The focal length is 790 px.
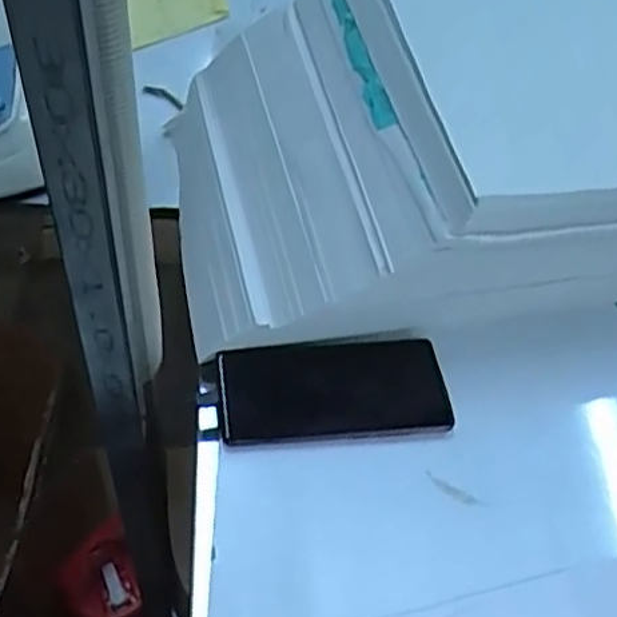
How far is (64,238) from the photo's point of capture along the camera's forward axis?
0.407 m

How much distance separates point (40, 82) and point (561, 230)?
344 millimetres

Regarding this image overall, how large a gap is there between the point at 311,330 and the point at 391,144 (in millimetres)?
143

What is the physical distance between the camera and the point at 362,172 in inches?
22.56

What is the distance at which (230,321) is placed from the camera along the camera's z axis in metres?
0.570

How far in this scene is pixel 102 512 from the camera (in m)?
0.977

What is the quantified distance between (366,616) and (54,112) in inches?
13.72

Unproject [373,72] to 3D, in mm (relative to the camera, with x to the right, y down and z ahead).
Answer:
(46, -174, 588)

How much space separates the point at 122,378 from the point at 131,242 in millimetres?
97

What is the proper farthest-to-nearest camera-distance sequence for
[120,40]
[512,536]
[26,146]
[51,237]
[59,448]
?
[51,237] → [59,448] → [26,146] → [512,536] → [120,40]

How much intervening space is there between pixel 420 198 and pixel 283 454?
19.6 centimetres

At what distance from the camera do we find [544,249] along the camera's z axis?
541mm

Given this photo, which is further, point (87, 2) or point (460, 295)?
point (460, 295)

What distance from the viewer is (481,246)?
51.9 cm

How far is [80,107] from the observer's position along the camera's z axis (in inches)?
13.09

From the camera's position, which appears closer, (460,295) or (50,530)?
(460,295)

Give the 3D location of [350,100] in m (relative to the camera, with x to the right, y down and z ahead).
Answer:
(0.031, -0.158, 0.606)

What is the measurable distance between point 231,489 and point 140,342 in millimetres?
118

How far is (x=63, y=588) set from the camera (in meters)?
0.981

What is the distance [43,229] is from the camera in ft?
4.711

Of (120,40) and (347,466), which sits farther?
(347,466)

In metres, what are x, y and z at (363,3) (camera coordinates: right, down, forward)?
(0.041, -0.233, 0.608)

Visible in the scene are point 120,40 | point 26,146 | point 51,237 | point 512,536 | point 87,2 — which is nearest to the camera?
point 87,2
